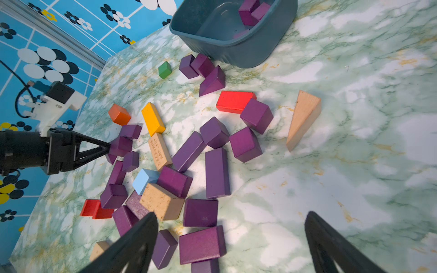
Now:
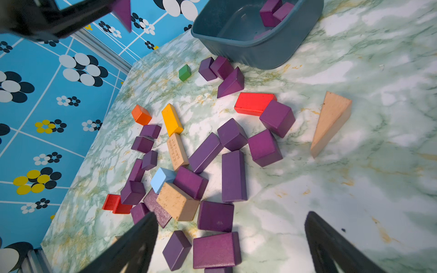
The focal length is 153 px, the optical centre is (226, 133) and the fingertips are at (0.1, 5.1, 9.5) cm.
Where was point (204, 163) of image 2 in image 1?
[188, 162]
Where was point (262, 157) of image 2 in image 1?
[243, 154]
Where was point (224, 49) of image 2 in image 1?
[205, 47]
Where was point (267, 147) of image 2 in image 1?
[247, 144]
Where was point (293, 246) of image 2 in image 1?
[273, 232]
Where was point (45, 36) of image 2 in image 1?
out of view
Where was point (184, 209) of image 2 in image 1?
[169, 208]
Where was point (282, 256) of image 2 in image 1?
[263, 243]
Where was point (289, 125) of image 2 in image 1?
[268, 122]
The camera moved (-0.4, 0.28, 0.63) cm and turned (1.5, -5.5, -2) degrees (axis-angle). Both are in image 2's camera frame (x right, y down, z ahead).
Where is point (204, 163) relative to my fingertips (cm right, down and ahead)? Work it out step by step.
Same point in image 1: (188, 162)
Lens distortion: small
Corrected for the turn = (188, 162) rotated by (-1.5, 5.5, 2) degrees = (202, 164)
Disparity in x = 202 - 204 = -2 px, too small to triangulate
Estimated depth ≈ 23.7 cm
Right of the camera ≈ -3.4 cm
Down from the camera ≈ 4.4 cm
Offset = (right, down, depth) - fingertips = (-3.4, 4.4, 23.7) - (0.1, 5.1, 9.5) = (-3.5, -0.7, 14.2) cm
Would closing now pinch that exact spot? no
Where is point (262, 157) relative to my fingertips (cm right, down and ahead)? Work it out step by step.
Same point in image 1: (243, 154)
Lens distortion: small
Corrected for the turn = (243, 154) rotated by (-1.5, 5.5, 2) degrees = (257, 159)
Disparity in x = 257 - 262 = -5 px, too small to triangulate
Estimated depth ≈ 17.2 cm
Right of the camera = (x - centre x) * depth / focal length = (262 - 226) * 17.2 / 153 = 4.0 cm
Down from the camera = (y - centre y) * depth / focal length = (157 - 133) * 17.2 / 153 = 2.7 cm
Offset = (right, down, depth) - fingertips = (4.0, 2.7, 17.2) - (0.1, 5.1, 9.5) = (3.9, -2.4, 7.7) cm
Would closing now pinch that exact spot? no
